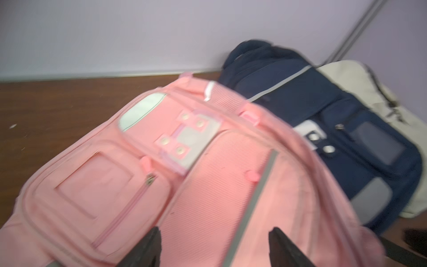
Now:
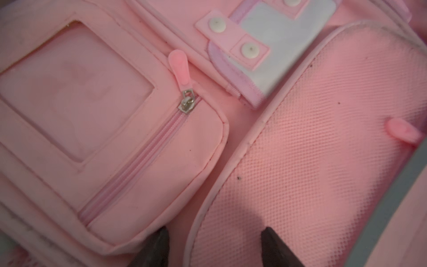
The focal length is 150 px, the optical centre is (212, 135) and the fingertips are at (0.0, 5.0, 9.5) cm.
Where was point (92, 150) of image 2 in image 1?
[101, 211]
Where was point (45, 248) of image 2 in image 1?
[75, 263]
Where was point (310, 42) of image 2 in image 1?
[208, 142]
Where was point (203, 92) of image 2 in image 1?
[157, 173]
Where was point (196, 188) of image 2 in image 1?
[151, 222]
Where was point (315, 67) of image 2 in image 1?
[209, 154]
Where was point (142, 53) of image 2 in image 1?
[128, 160]
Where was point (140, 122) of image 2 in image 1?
[126, 193]
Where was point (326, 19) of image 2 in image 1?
[216, 130]
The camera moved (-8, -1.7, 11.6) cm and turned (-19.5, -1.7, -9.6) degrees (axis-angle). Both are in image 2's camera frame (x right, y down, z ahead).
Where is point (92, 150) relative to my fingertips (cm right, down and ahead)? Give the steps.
In image 1: (101, 211)
Lens distortion: small, but non-square pixels can throw off triangulation
Depth by eye: about 9.4 cm
Right of the camera = (x - centre x) * depth / focal length = (92 - 212) * 9.4 / 150 = -7.5 cm
Down from the camera = (y - centre y) * depth / focal length = (150 - 135) * 9.4 / 150 = 0.9 cm
Offset = (right, down, depth) - fingertips = (-7.5, 0.9, 9.4) - (0.0, 5.0, 9.5) = (-7.5, -4.1, -0.1) cm
Between the fingers? no
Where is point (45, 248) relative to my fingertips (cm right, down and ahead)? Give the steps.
In image 1: (75, 263)
Lens distortion: small, but non-square pixels can throw off triangulation
Depth by eye: about 8.1 cm
Right of the camera: about -9.1 cm
Down from the camera: about 5.8 cm
Offset = (right, down, depth) - fingertips = (-9.1, 5.8, 8.1) - (0.0, 5.0, 9.5) = (-9.1, 0.8, -1.4) cm
Between the fingers? no
